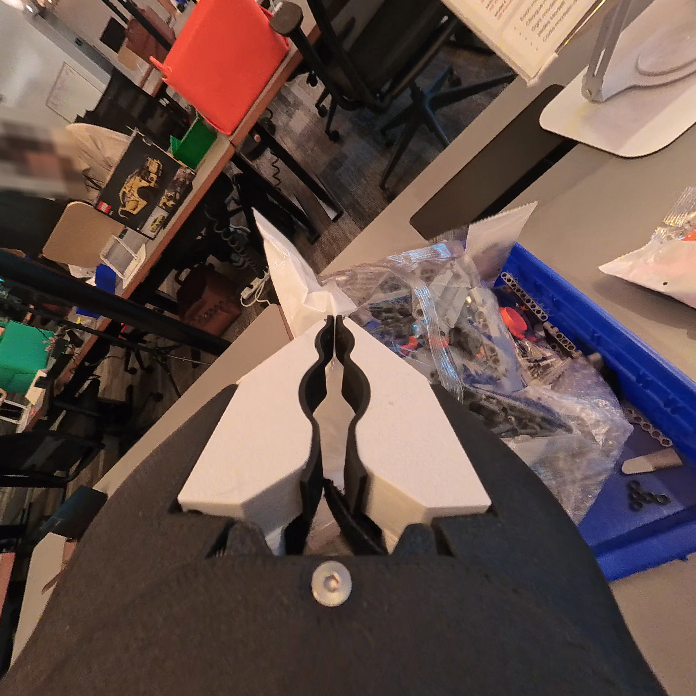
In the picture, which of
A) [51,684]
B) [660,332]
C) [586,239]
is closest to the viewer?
[51,684]

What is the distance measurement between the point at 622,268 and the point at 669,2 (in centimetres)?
36.4

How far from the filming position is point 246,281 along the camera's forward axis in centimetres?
228.6

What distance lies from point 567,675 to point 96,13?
23.279 feet

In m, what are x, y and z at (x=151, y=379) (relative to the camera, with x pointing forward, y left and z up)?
(2.736, 1.696, -0.273)

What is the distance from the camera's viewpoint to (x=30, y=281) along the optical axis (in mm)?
549

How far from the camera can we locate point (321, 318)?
0.477 feet

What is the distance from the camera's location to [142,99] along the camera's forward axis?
2833 millimetres

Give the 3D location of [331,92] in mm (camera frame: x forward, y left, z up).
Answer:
(1241, 67, 949)

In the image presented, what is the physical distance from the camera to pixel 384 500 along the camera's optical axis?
0.220 feet

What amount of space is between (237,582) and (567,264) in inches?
17.54

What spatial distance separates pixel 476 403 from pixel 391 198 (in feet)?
5.537

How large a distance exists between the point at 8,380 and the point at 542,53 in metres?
3.099

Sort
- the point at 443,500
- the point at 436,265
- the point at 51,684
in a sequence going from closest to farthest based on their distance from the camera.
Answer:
the point at 51,684 < the point at 443,500 < the point at 436,265

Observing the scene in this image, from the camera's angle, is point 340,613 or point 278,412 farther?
point 278,412

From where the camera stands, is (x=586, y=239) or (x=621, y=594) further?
(x=586, y=239)

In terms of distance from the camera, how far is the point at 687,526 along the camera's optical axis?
0.233 m

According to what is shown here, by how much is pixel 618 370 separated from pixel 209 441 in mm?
336

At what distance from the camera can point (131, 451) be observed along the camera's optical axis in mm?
811

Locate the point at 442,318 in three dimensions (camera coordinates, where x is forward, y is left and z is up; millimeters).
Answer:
(193, -54, 17)

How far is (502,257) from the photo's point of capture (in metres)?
0.255

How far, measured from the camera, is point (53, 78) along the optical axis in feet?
15.774

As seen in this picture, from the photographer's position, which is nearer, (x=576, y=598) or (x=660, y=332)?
(x=576, y=598)
